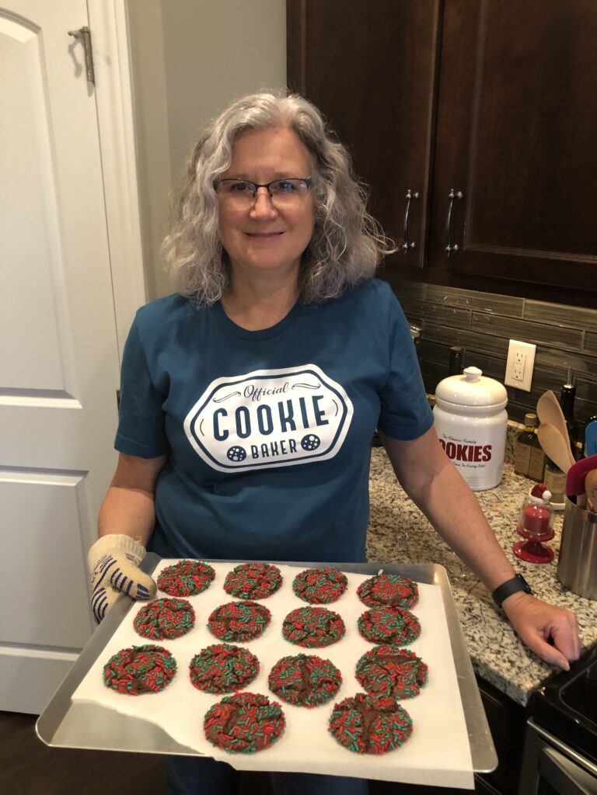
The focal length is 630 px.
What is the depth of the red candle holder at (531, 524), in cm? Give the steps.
Opposite edges: (535, 485), (535, 564)
Actual size ≈ 16.3 cm
Apparent size = 564 − 485 = 79 px
Distance = focal length × actual size ÷ apparent size = 630 × 16.3 ÷ 79 = 130.0 cm
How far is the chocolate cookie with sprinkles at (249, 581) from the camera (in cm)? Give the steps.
Opposite edges: (224, 579), (282, 583)
Actual size ≈ 9.7 cm
Apparent size = √((282 − 224)² + (583 − 579)²) = 58 px
Distance = focal length × actual size ÷ apparent size = 630 × 9.7 ÷ 58 = 105.4 cm
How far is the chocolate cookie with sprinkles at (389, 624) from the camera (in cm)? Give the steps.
Opposite edges: (357, 623), (421, 629)
Actual size ≈ 10.0 cm
Apparent size = √((421 − 357)² + (629 − 623)²) = 64 px
Distance = focal length × actual size ÷ apparent size = 630 × 10.0 ÷ 64 = 98.4 cm
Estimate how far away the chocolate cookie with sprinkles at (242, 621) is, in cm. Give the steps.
Opposite edges: (207, 622), (270, 621)
Actual size ≈ 10.0 cm
Apparent size = √((270 − 207)² + (622 − 621)²) = 63 px
Distance = focal length × actual size ÷ apparent size = 630 × 10.0 ÷ 63 = 100.0 cm
